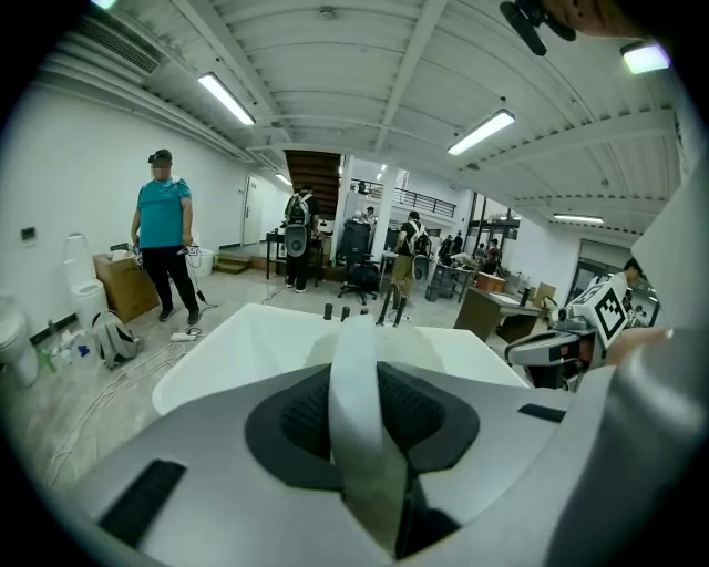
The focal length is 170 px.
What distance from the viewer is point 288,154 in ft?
9.68

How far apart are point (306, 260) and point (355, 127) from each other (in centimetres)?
232.5

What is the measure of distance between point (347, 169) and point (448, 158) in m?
1.96

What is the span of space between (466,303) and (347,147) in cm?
314.0

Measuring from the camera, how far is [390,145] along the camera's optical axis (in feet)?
8.38

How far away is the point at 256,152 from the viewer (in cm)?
262.1

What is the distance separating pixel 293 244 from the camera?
2267 mm

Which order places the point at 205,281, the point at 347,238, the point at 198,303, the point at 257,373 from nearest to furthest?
the point at 257,373 → the point at 198,303 → the point at 205,281 → the point at 347,238

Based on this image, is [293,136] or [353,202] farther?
[353,202]

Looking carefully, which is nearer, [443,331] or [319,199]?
[443,331]

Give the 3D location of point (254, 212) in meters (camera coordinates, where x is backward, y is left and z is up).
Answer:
(-4.112, 2.819, 1.986)

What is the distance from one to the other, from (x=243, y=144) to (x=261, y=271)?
8.741 feet

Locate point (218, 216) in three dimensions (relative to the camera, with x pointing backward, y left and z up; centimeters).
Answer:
(-285.2, 287.6, 140.2)

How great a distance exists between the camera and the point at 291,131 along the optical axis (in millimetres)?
2235

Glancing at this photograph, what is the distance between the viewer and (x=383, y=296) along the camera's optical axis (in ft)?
9.85

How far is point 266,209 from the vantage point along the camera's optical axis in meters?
4.75

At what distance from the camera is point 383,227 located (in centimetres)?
304.3

